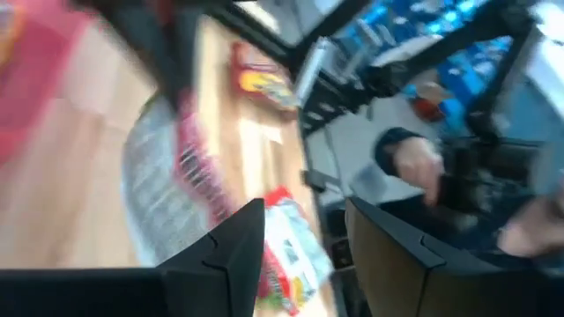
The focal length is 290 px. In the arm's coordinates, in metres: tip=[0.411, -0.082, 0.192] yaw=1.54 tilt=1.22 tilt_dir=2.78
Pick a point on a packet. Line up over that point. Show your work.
Packet: at (291, 255)
Where the gripper would land: below the image
Error right in the image ≈ 0.149 m
Error up in the image ≈ 0.086 m
Image right, in the arm's axes = (cos(yaw), sin(yaw)) = (cos(1.54), sin(1.54)) = (0.031, 1.000)
Image up, in the arm's axes = (-sin(yaw), cos(yaw)) = (-1.000, 0.031)
Move = error right * image right + error up * image up = 0.149 * (0.031, 1.000) + 0.086 * (-1.000, 0.031) = (-0.081, 0.152) m
Goal = tip + move = (0.411, -0.082) + (-0.081, 0.152) = (0.330, 0.070) m
Length of the move = sqrt((-0.081)^2 + 0.152^2) = 0.172 m
Lined up already (within 0.02 m)? 0.172 >= 0.02, so no
